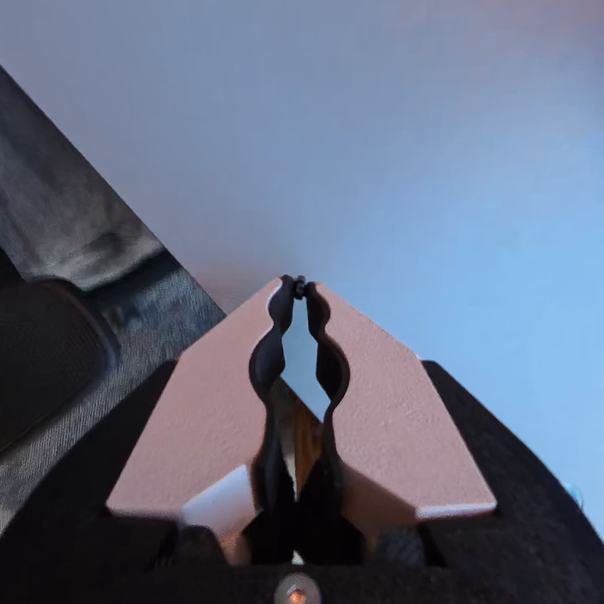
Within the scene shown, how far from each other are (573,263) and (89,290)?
0.39 meters

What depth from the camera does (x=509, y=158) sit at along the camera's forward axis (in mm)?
162

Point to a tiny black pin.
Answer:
(299, 285)

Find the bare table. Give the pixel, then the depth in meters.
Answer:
(343, 60), 0.151 meters

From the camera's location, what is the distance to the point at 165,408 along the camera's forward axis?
81 millimetres

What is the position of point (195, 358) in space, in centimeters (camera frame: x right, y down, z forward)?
(-2.6, 1.4, 9.5)

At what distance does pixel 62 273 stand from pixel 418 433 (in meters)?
0.37

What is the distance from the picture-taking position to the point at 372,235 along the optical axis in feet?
0.55

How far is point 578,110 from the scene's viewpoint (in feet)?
0.52

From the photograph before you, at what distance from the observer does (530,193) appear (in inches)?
6.53

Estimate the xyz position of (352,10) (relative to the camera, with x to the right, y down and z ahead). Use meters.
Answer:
(0.018, -0.102, 0.147)

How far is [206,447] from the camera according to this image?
7.2 centimetres

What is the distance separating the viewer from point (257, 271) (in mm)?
170

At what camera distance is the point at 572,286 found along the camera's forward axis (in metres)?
0.18
